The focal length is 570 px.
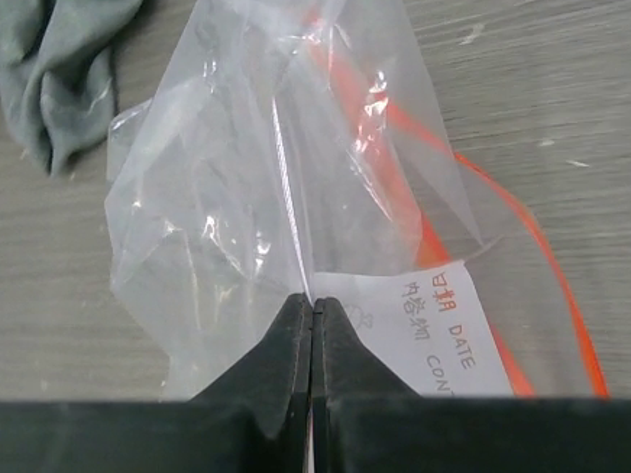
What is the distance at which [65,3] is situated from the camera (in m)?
0.378

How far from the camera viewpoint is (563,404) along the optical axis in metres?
0.034

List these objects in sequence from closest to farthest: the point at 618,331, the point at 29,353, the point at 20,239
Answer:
the point at 618,331 < the point at 29,353 < the point at 20,239

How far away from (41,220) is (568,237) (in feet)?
1.173

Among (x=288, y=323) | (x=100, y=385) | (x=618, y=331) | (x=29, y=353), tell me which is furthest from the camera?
(x=29, y=353)

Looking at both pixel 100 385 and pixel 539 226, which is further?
pixel 100 385

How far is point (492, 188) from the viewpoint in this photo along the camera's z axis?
272 mm

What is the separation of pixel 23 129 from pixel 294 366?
362 mm

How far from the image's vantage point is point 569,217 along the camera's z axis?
0.255 meters

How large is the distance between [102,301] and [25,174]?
0.456ft

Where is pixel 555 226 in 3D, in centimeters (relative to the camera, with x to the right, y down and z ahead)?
(10.9, -0.5, 25.7)

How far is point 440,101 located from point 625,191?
0.326 ft

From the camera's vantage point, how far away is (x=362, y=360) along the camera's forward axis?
98 mm

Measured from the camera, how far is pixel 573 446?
0.033 metres

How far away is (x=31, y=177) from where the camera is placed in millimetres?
435

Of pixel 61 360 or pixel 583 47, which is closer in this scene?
pixel 583 47

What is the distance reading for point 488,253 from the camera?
266 mm

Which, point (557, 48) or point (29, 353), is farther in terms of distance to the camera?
point (29, 353)

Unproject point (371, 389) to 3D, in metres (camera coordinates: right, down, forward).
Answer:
(0.008, 0.023, 0.085)

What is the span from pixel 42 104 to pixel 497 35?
29.1 centimetres

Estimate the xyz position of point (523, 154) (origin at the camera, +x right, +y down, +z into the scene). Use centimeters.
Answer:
(9.9, -3.9, 27.0)

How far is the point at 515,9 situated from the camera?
28.5 centimetres
